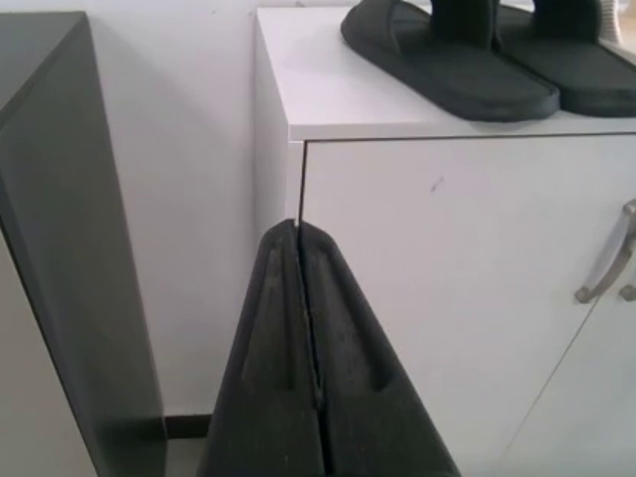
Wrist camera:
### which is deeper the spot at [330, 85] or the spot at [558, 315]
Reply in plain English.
Comparing how far the spot at [330, 85] and the spot at [558, 315] are from the camera, the farther is the spot at [558, 315].

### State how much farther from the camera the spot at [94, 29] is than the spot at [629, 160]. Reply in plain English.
The difference in camera distance, the spot at [94, 29] minus the spot at [629, 160], is 0.109 m.

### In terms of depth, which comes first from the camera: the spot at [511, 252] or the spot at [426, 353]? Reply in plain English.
When the spot at [511, 252] and the spot at [426, 353] are compared by distance to the camera, the closer is the spot at [511, 252].

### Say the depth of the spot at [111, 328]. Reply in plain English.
Judging by eye, the spot at [111, 328] is 0.460 m from the camera.

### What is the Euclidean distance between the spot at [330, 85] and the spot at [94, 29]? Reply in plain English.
The 3D distance between the spot at [330, 85] and the spot at [94, 29] comes to 0.246 m.

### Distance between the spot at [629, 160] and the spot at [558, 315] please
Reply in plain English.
The direct distance between the spot at [629, 160] and the spot at [558, 315] works out to 0.130 m.

